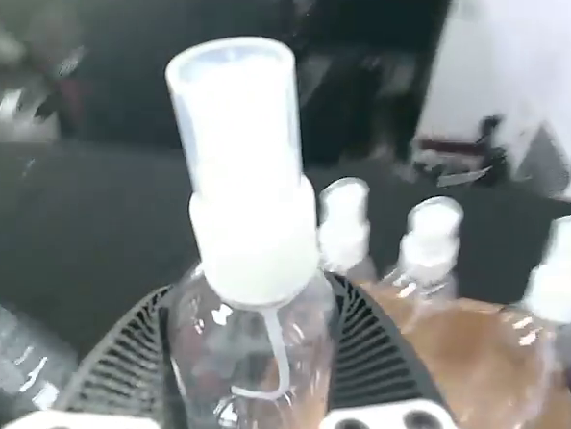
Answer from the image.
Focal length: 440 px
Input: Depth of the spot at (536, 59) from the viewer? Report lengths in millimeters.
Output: 1162 mm
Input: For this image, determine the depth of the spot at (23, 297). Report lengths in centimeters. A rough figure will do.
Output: 32 cm
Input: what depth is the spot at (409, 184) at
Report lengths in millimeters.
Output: 416 mm
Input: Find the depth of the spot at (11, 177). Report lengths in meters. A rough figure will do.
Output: 0.43 m
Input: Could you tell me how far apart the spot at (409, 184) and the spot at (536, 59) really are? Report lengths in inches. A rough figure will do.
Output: 39 in
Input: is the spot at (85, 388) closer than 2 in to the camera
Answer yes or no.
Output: no
